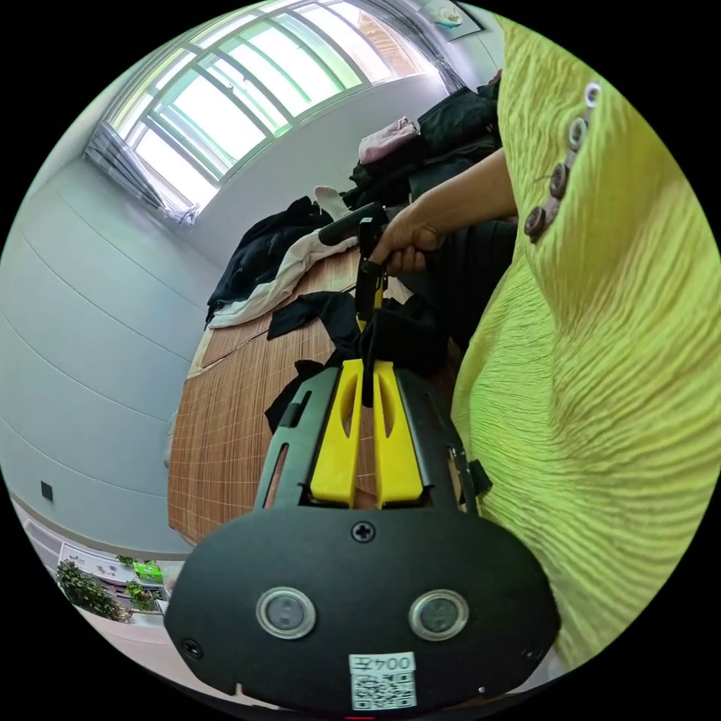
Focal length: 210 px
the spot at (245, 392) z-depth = 31.7 inches
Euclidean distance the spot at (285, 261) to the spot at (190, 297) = 72.7 inches
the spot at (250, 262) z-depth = 43.7 inches
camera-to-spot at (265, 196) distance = 63.5 inches
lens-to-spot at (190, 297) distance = 72.4 inches
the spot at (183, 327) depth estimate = 67.4 inches
